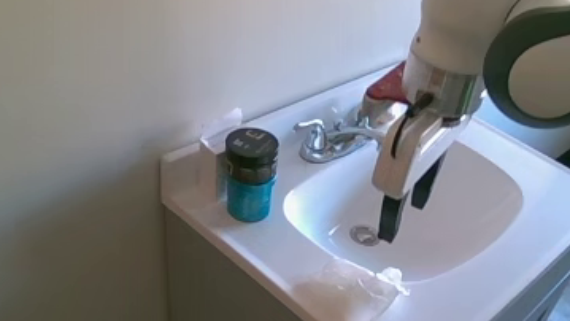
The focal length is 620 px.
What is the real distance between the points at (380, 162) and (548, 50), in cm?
19.7
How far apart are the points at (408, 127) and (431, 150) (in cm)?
6.7
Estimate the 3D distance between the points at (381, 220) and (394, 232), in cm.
2.1
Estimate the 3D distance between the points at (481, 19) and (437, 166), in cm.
22.1
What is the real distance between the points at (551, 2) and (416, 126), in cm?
16.2
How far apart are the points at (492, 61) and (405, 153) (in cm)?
12.5
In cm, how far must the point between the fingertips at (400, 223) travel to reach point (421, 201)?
4.3
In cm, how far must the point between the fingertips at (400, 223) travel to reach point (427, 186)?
5.6
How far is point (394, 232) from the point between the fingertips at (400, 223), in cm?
5.7
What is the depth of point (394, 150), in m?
0.601
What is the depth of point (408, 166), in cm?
61.3
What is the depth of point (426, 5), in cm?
58.0
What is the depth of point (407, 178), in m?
0.628
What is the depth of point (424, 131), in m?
0.611
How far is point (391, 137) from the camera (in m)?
0.608
